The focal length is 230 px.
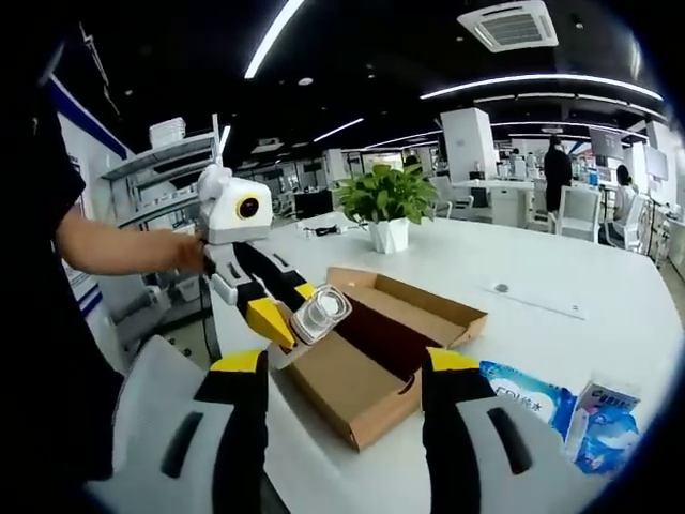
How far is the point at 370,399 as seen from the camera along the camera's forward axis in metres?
0.28

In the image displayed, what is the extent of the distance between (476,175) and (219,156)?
5.08m

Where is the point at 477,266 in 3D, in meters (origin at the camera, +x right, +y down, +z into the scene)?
(0.404, 0.039, 0.594)

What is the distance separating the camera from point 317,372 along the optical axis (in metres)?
0.35

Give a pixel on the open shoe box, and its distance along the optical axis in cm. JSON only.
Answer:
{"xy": [378, 349], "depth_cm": 36.4}

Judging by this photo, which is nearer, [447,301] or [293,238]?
[447,301]

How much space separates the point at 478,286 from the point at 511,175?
5.30m

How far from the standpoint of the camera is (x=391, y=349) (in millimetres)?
335

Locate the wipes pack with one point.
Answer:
(530,394)

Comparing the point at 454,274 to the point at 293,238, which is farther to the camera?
the point at 293,238

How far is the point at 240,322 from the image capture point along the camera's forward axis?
0.54m

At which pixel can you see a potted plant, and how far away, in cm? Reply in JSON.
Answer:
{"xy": [386, 203], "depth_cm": 72.7}

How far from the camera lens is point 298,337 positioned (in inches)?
6.52

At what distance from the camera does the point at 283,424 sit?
0.25 m

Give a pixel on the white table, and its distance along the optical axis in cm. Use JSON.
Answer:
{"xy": [515, 273], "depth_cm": 49.8}

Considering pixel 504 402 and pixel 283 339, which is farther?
pixel 283 339

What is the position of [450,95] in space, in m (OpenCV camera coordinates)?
(2.364, -3.501, 3.707)

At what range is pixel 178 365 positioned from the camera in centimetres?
24.1

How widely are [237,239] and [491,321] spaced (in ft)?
1.52

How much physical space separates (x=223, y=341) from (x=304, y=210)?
2.68 m

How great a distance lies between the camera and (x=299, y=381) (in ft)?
0.98

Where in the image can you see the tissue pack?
(604,423)
